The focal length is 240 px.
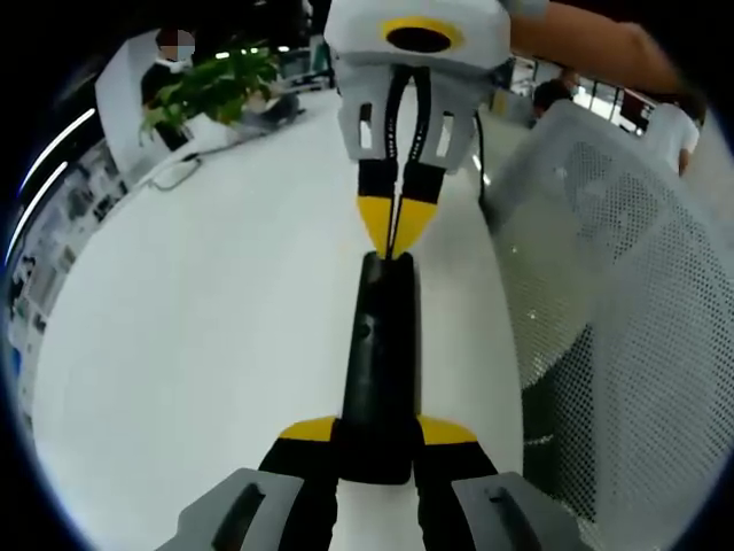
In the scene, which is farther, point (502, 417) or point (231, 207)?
point (231, 207)

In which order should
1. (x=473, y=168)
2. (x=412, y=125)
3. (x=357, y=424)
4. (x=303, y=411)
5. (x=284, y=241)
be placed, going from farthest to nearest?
(x=412, y=125)
(x=473, y=168)
(x=284, y=241)
(x=303, y=411)
(x=357, y=424)

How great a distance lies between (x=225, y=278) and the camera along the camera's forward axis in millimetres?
191

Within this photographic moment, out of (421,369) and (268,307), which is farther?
(268,307)

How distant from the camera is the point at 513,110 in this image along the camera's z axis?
8.192 ft

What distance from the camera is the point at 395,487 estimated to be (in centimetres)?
10.3

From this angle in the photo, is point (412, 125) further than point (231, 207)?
Yes

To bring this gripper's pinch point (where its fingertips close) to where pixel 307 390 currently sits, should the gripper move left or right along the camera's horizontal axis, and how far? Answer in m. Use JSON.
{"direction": "left", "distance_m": 0.041}

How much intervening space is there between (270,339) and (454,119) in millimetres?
180

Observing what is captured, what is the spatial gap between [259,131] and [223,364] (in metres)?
0.573

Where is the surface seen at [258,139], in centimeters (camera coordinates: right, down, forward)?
(-29.8, -38.7, 45.2)

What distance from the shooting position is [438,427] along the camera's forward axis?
9.0 centimetres

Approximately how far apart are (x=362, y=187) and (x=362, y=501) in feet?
0.584

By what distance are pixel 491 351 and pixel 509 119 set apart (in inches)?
154.79

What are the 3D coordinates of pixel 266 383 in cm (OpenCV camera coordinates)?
(-7.3, 5.7, 13.8)

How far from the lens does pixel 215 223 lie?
0.805ft

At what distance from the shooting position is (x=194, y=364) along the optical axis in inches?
5.64

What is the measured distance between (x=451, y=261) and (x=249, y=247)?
0.189m

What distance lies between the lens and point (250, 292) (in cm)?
18.1

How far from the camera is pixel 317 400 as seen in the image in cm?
13.3

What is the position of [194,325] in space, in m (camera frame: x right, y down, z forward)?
(-0.158, 0.025, 0.163)

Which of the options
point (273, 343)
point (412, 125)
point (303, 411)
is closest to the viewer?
point (303, 411)

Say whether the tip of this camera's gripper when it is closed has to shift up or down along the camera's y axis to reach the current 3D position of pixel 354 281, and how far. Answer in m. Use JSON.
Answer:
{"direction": "up", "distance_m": 0.062}

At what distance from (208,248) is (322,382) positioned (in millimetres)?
204

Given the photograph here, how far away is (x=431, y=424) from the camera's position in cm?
9.4

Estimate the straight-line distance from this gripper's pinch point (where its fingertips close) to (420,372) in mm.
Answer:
33

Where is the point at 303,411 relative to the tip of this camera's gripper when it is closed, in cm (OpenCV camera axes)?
(-4.3, 1.8, 0.5)
